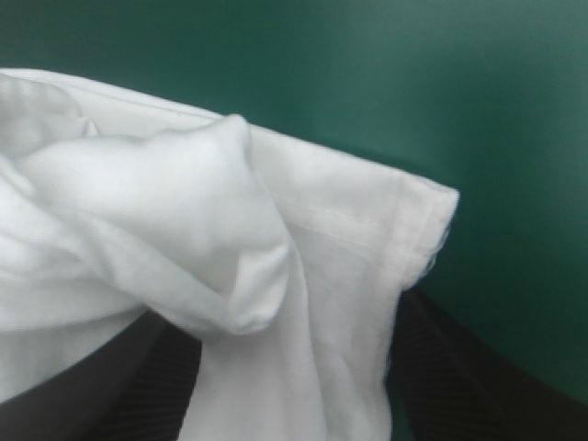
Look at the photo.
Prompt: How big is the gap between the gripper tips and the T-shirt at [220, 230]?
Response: My estimate: 1.3 in.

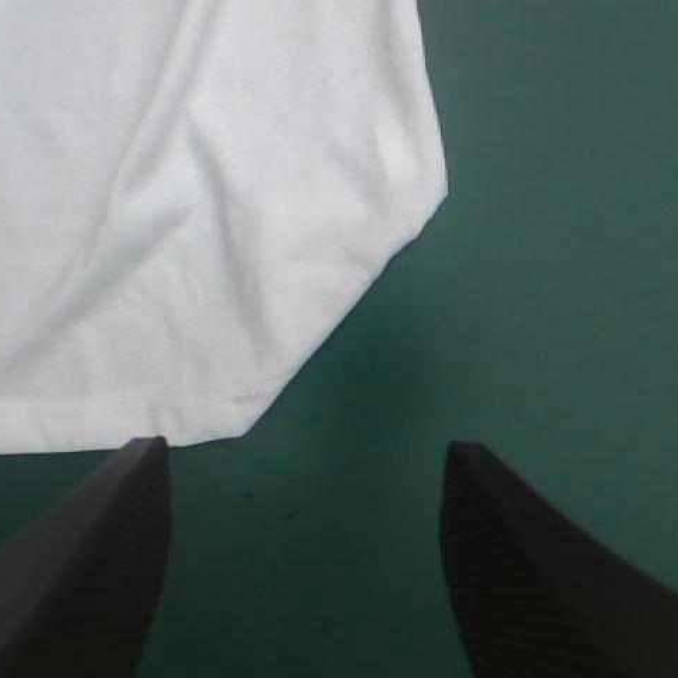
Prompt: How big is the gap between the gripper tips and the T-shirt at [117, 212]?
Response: My estimate: 7.6 in.

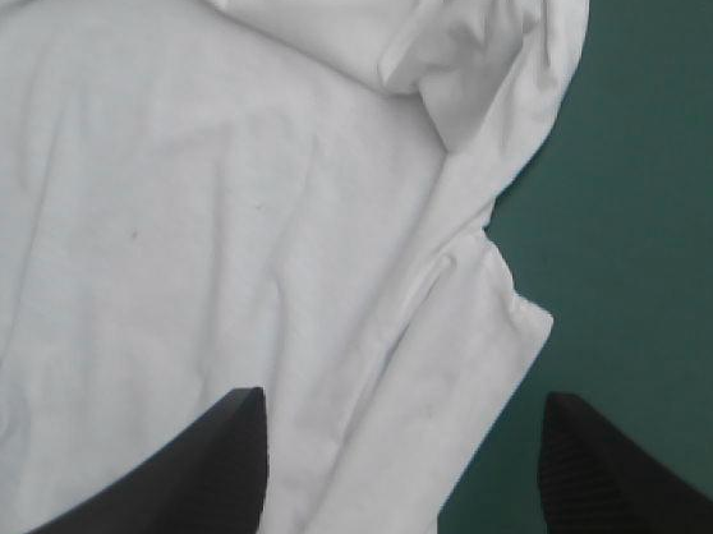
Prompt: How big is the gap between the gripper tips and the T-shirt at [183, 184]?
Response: My estimate: 11.3 in.

